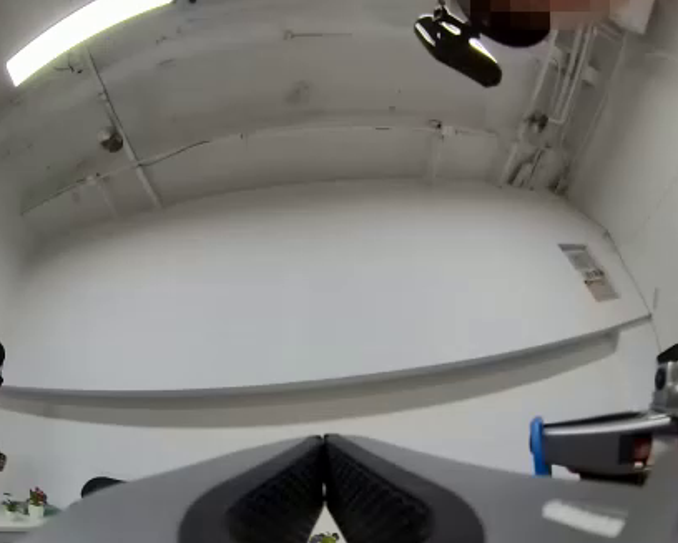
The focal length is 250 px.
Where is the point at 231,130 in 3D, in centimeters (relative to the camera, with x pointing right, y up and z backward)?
(-72.8, 103.0, -161.6)

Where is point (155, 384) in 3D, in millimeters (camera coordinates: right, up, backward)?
(-828, -487, -875)

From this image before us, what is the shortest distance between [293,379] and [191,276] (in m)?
0.87

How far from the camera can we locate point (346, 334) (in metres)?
1.09

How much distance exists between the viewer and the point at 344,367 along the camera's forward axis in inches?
38.78

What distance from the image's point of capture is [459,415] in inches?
39.24

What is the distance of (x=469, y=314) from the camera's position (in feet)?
3.90

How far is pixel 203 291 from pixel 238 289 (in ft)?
0.67

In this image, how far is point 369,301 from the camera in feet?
4.01

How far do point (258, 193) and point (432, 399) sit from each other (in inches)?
71.17

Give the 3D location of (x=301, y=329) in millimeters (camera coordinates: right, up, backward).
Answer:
(-168, -262, -1102)

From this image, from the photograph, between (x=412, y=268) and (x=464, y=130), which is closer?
(x=412, y=268)

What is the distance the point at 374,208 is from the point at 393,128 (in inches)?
23.07

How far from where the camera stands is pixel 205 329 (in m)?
1.08

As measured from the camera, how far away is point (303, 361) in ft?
3.27

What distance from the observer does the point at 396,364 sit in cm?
100.5

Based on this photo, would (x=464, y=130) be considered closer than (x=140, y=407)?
No

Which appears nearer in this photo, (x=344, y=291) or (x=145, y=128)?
(x=344, y=291)

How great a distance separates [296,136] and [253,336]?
1.42 meters

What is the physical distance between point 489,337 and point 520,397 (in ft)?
1.26

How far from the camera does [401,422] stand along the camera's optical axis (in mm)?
977
